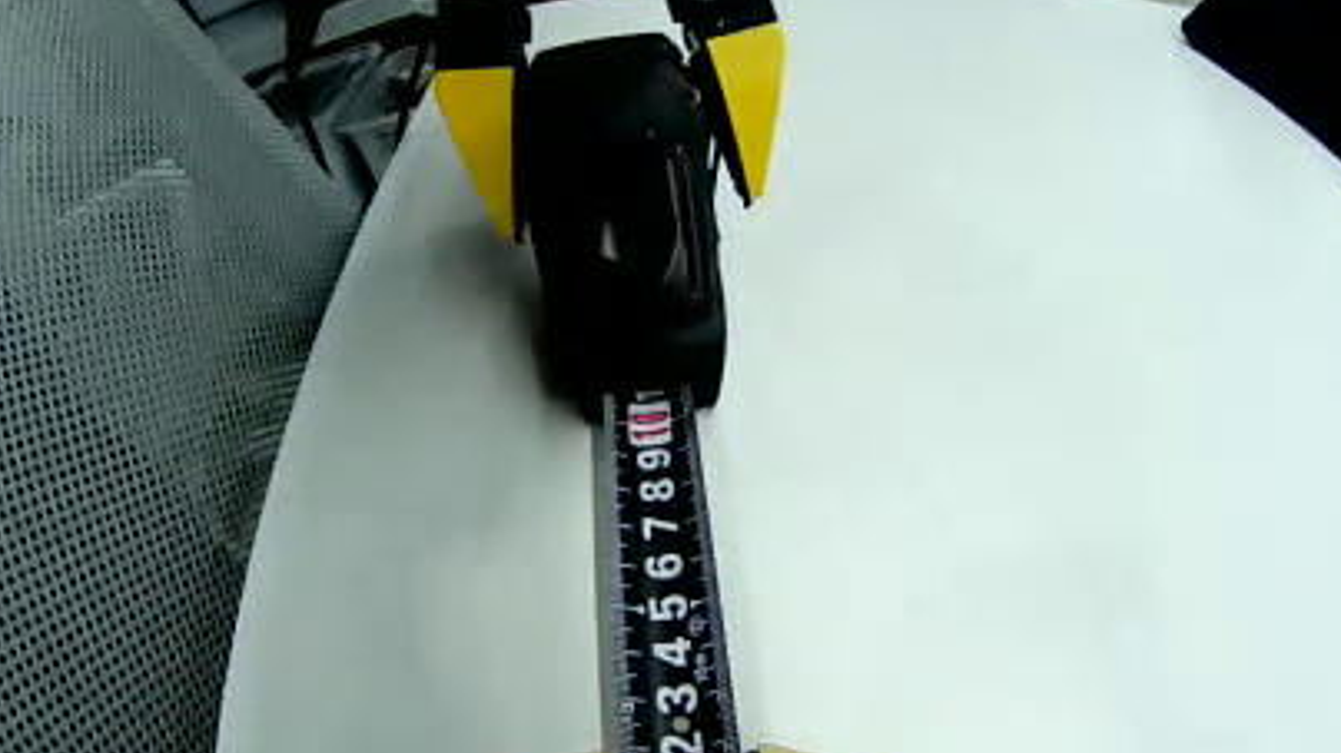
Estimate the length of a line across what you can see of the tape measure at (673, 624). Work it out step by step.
True size ≈ 2.4 cm
Endpoints: (604, 632), (720, 620)
Size in pixels = √((720 − 604)² + (632 − 620)²) = 117 px
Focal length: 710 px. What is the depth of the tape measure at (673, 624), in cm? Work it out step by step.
Depth = focal length × true size ÷ size in pixels = 710 × 2.4 ÷ 117 = 14.6 cm
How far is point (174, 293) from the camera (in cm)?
19.4
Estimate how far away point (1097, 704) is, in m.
0.125
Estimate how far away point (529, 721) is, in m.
0.140
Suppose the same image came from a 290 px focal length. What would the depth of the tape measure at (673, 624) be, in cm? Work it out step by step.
Depth = focal length × true size ÷ size in pixels = 290 × 2.4 ÷ 117 = 5.9 cm
